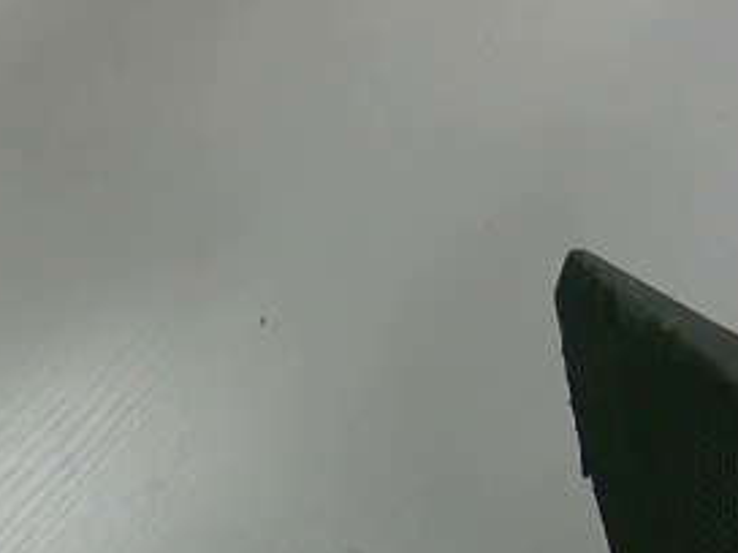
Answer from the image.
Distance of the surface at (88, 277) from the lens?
Approximately 38.6 cm.

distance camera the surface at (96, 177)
Approximately 39.5 cm.

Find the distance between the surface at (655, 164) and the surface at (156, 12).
Approximately 20.0 cm.

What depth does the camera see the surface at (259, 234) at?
Approximately 39.0 cm.

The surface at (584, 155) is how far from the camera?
Approximately 39.8 cm.

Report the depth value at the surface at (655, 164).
Approximately 39.8 cm.

